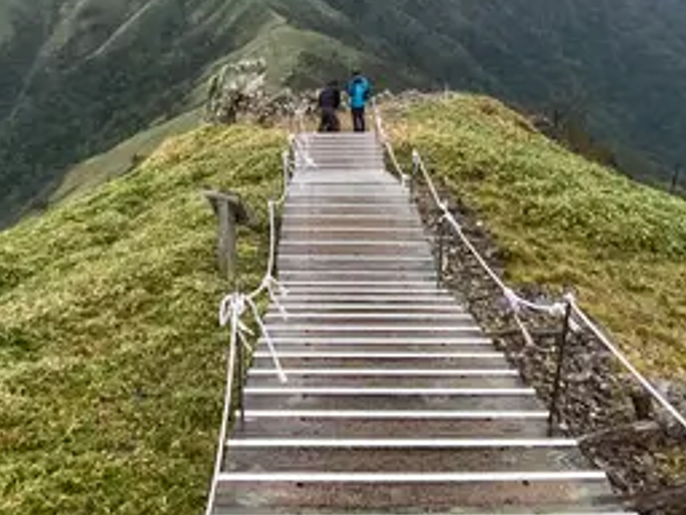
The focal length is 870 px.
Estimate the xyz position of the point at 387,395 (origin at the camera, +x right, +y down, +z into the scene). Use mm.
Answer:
(458, 1333, 8743)

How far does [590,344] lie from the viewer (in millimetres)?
11064

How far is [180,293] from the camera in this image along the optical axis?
13.6m

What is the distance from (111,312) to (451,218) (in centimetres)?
613

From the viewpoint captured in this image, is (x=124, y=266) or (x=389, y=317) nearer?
(x=389, y=317)

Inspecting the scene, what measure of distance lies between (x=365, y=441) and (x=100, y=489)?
8.84ft

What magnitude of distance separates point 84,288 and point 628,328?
8.50m

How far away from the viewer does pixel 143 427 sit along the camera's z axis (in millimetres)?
9772

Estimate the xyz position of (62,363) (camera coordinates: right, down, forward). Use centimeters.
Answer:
(-346, 128, 1146)

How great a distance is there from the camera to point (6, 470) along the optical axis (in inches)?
358

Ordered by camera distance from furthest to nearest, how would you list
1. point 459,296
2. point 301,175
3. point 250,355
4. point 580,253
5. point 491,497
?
point 301,175 > point 580,253 > point 459,296 > point 250,355 > point 491,497

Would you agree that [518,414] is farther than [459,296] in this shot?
No

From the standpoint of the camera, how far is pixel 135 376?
11.0 m

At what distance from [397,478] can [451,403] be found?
1.88m

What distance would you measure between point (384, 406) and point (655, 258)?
10036 millimetres

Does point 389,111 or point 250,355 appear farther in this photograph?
point 389,111

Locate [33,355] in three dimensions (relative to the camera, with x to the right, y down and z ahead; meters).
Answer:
(-4.07, 1.25, 12.18)

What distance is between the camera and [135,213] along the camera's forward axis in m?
20.1

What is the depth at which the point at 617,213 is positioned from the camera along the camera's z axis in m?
18.3

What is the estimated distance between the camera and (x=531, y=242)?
54.2ft

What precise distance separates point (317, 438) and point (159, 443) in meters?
2.32

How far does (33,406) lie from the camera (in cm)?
1049

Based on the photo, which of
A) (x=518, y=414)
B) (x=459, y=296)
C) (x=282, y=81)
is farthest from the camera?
(x=282, y=81)
